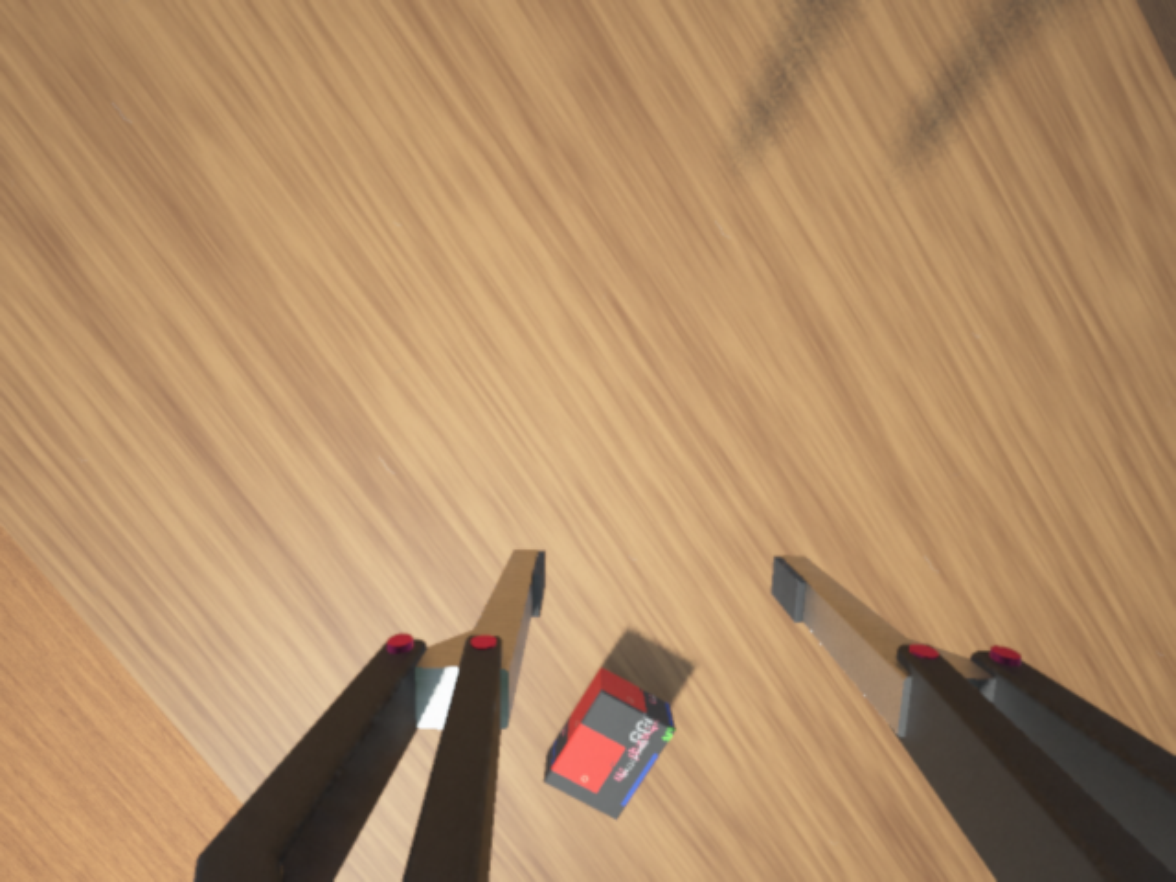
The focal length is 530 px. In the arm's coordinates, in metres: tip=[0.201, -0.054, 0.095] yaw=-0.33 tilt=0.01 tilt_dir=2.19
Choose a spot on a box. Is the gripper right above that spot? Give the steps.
Box: at (609, 743)
Where the gripper would land: (626, 475)
Gap right in the picture ≈ -0.007 m
Gap up in the picture ≈ -0.141 m
Picture right, in the arm's axes = (cos(yaw), sin(yaw)) = (cos(-0.33), sin(-0.33)) = (0.946, -0.324)
Picture up, in the arm's axes = (-sin(yaw), cos(yaw)) = (0.324, 0.946)
Move = gap right * picture right + gap up * picture up = -0.007 * (0.946, -0.324) + (-0.141) * (0.324, 0.946) = (-0.052, -0.131) m
Goal = tip + move = (0.201, -0.054) + (-0.052, -0.131) = (0.149, -0.185) m
Length of the move = sqrt((-0.052)^2 + (-0.131)^2) = 0.141 m
Lined up (within 0.02 m)? 0.141 >= 0.02, so no
